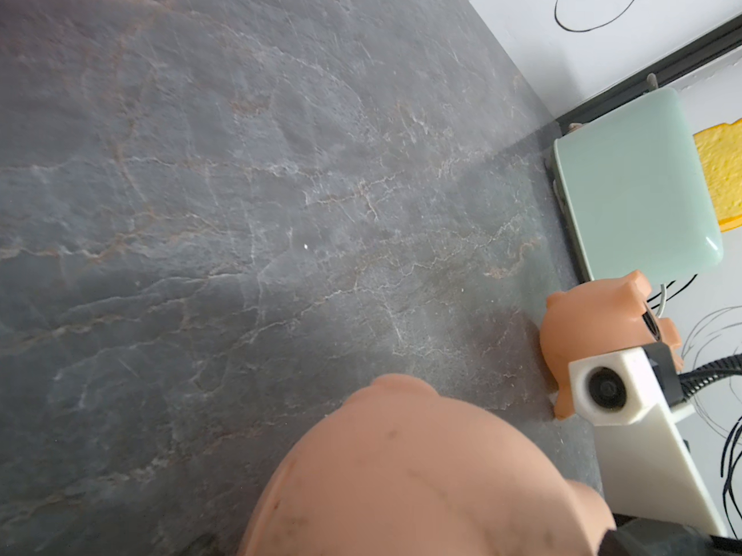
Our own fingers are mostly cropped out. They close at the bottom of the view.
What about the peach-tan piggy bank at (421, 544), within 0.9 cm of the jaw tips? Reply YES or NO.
NO
